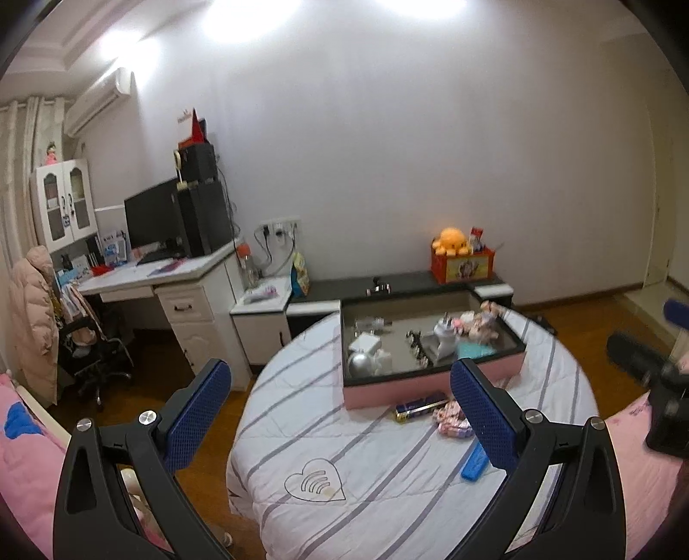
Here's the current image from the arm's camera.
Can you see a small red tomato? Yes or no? No.
Let me know the depth of the pink-sided tray. 0.328 m.
What's the camera depth reading for point (411,217)? 1.415 m.
Give me the range from the camera to the striped cloth at (345,431). 0.305 m.
